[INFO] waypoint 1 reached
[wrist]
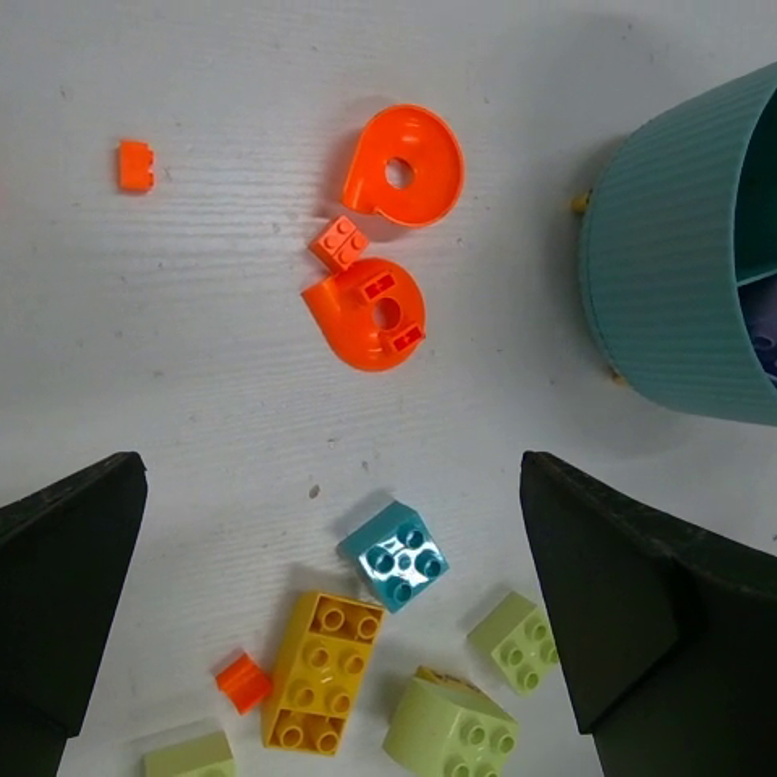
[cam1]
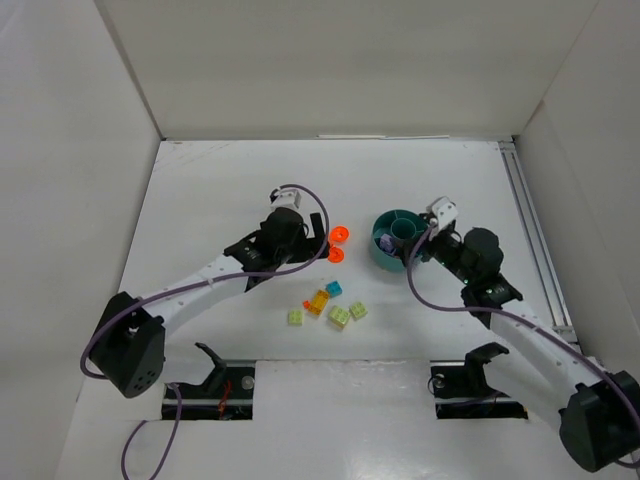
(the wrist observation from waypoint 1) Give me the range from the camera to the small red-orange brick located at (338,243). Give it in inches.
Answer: 9.7 in.
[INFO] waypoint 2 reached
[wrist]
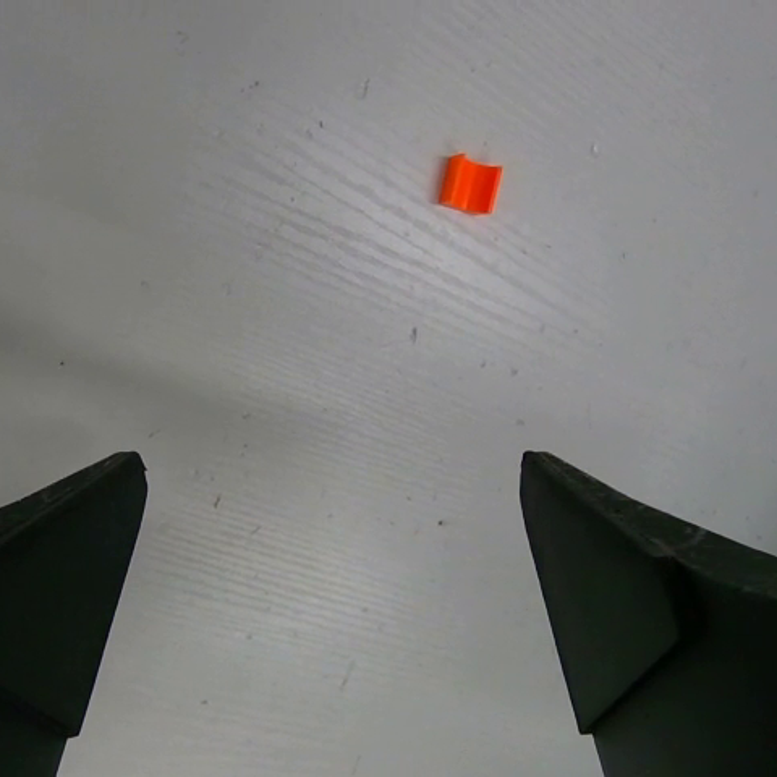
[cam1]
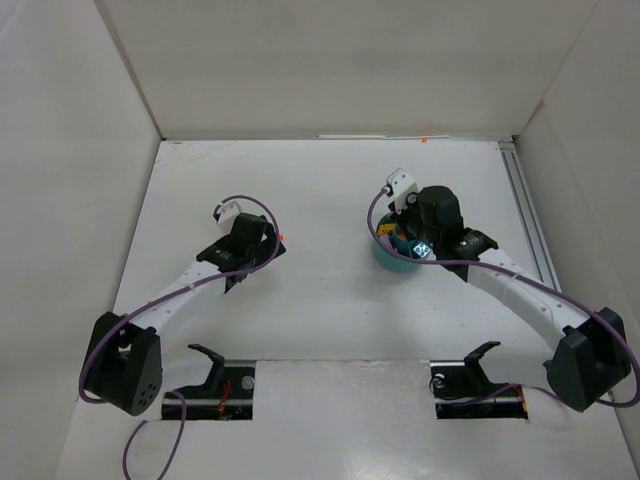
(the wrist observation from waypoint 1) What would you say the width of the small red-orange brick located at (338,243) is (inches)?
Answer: 0.7 in.
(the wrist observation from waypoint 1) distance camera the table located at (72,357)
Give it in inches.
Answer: 8.9 in.
